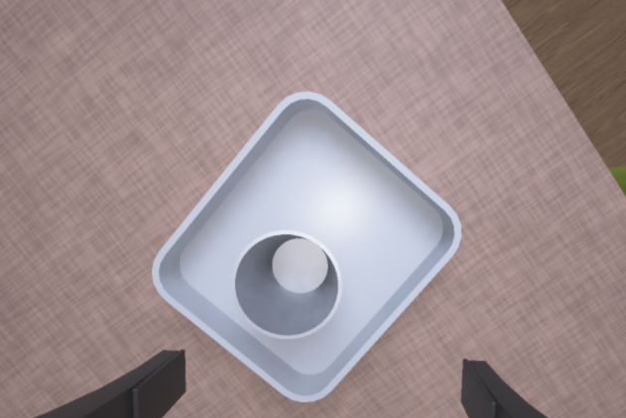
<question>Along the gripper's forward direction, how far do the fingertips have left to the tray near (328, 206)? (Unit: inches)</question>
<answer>The tray near (328, 206): 10.8 inches.</answer>
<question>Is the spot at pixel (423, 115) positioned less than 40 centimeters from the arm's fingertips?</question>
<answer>yes</answer>
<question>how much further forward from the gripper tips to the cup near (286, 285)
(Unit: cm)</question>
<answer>About 27.0 centimeters.</answer>
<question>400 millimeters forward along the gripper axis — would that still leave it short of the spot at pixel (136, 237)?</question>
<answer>no</answer>
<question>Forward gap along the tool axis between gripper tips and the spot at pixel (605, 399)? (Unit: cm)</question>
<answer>Roughly 29.0 centimeters.</answer>
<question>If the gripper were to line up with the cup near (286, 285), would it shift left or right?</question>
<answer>I'm going with left.</answer>
